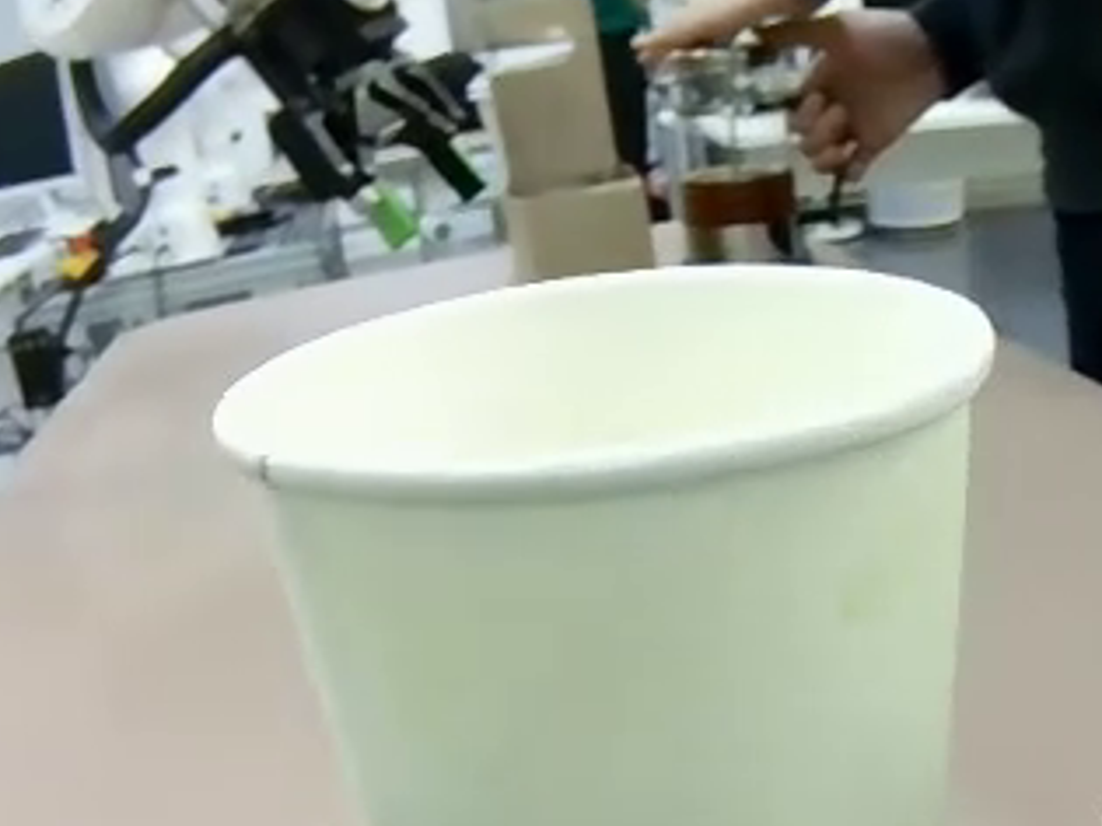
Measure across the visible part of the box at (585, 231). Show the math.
True span ≈ 9.3 cm
Endpoints: (511, 243), (650, 221)
Span in pixels = √((650 − 511)² + (243 − 221)²) = 141 px
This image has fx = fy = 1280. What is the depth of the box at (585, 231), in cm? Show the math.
Depth = focal length × true span ÷ span in pixels = 1280 × 9.3 ÷ 141 = 84.4 cm
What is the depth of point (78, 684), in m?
0.448
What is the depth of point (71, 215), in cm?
292.9
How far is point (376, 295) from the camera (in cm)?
105.7
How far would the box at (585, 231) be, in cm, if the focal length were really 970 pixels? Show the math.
Depth = focal length × true span ÷ span in pixels = 970 × 9.3 ÷ 141 = 64.0 cm
